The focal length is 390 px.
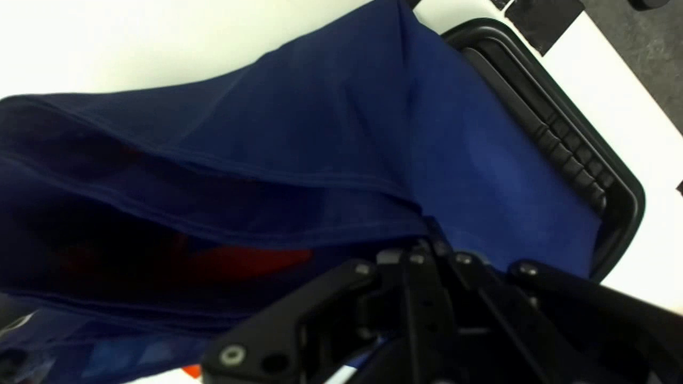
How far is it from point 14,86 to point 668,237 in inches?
21.88

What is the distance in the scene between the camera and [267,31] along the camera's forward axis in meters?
0.278

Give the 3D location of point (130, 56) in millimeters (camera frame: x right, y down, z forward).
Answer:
(-146, -94, 268)

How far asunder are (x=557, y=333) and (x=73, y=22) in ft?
1.041

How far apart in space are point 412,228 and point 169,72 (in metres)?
0.217

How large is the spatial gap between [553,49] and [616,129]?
0.311 feet

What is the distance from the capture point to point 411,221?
15.4 centimetres

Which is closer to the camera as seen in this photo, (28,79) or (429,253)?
(429,253)

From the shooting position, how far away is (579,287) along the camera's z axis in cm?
11.1

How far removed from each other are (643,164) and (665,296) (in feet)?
0.482

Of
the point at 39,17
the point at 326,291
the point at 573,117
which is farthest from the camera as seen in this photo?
the point at 573,117

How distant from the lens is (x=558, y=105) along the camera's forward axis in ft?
0.965

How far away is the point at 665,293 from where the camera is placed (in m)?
0.393

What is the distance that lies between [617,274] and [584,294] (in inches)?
13.39

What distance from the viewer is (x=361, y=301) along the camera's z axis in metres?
0.117

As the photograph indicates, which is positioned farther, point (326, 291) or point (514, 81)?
point (514, 81)

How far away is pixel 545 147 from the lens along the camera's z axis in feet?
1.026

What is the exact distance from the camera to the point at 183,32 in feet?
0.885

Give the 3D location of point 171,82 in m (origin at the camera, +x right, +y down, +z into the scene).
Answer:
(-0.121, -0.079, 0.276)

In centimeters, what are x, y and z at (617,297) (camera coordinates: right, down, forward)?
(7.4, 2.8, 10.6)

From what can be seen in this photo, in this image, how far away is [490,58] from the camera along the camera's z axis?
286mm

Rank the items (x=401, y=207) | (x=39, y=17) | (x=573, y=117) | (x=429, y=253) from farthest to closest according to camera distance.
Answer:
(x=573, y=117), (x=39, y=17), (x=401, y=207), (x=429, y=253)

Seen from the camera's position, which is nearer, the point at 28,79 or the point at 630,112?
the point at 28,79
